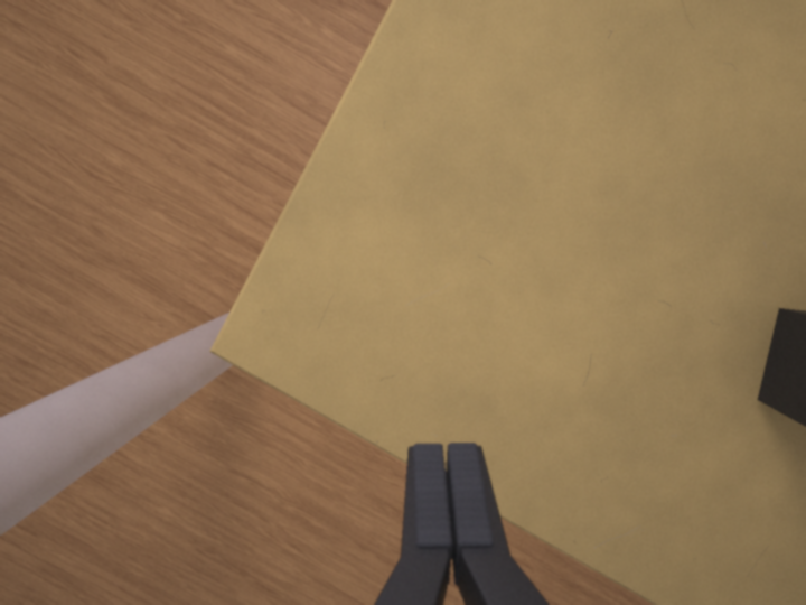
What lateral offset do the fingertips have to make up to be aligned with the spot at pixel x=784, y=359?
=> Right 15.2cm
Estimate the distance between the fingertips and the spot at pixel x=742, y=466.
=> 18.6cm
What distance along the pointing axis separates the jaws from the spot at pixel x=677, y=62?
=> 14.3cm
